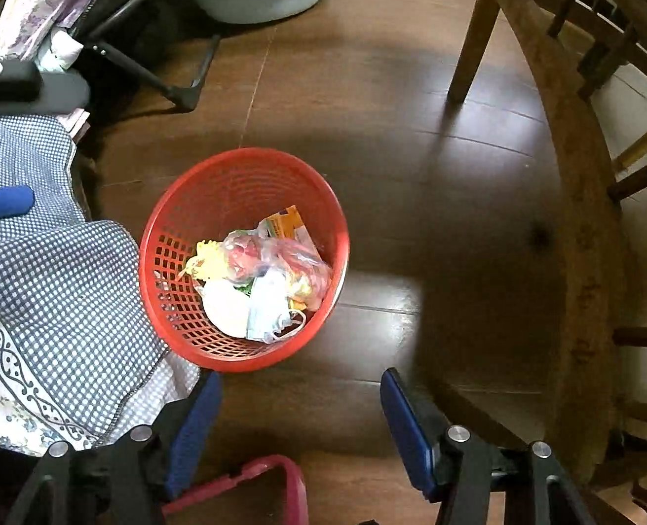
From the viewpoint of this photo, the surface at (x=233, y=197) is 33.0 centimetres away.
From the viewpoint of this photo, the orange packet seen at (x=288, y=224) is 32.9 centimetres away.
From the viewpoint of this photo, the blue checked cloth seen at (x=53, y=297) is 17.4 centimetres away.
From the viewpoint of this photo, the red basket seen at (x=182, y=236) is 31.6 centimetres away.
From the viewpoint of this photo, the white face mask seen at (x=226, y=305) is 32.5 centimetres away.
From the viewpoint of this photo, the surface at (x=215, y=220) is 34.7 centimetres away.
